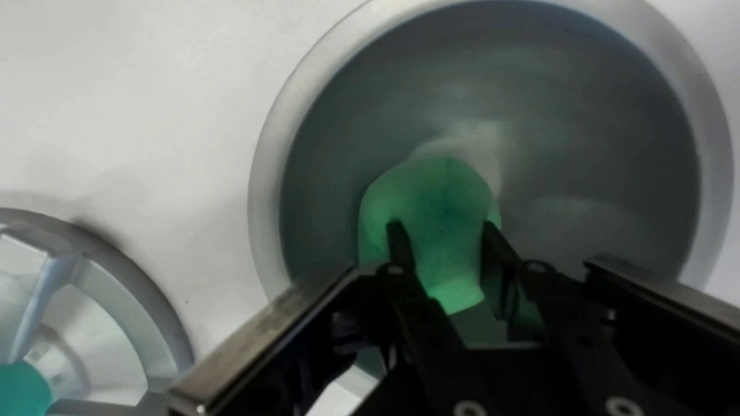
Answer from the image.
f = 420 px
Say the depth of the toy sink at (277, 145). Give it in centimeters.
14.3cm
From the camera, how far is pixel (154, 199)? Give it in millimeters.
148mm
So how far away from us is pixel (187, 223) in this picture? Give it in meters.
0.151m
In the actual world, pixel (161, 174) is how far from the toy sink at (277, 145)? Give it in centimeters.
4.2cm
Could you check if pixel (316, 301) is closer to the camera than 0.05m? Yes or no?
no
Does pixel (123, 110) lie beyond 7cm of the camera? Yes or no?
yes
